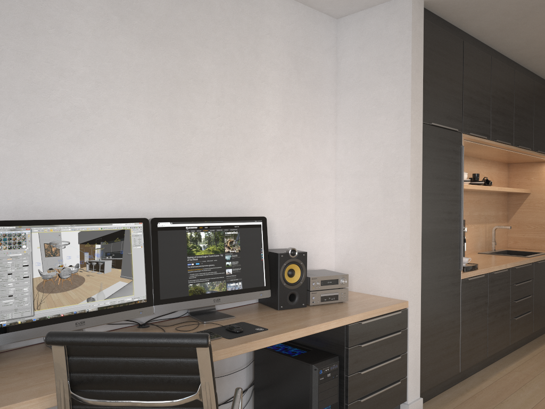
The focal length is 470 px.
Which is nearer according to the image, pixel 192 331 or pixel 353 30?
pixel 192 331

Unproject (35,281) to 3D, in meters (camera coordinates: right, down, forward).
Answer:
(-0.93, 0.30, 1.85)

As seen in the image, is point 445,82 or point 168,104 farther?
point 445,82

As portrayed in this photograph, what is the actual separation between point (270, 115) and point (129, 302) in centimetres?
144

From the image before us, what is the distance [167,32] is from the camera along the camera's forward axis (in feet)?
8.04

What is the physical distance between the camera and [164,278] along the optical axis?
230 centimetres

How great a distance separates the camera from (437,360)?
3270 mm

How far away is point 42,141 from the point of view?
2.03 m

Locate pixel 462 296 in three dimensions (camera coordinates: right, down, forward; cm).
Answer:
(143, 69, 354)

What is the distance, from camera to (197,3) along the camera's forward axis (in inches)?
101

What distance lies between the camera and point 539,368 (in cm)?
396

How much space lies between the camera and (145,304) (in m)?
2.21

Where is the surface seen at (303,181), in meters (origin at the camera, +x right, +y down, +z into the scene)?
(0.21, -0.15, 3.18)

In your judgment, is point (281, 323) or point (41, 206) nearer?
point (41, 206)

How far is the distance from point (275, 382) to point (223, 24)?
205 centimetres

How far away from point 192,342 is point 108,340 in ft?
0.77

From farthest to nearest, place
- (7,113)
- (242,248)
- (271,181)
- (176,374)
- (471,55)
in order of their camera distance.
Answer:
(471,55), (271,181), (242,248), (7,113), (176,374)

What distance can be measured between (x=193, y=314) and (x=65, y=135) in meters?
1.11

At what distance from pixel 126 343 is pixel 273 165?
184 centimetres

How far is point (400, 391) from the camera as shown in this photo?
2.94 meters

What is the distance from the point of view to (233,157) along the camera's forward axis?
2760 mm

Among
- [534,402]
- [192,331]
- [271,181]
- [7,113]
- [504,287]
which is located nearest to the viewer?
[7,113]

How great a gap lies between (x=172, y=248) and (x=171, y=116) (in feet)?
2.26
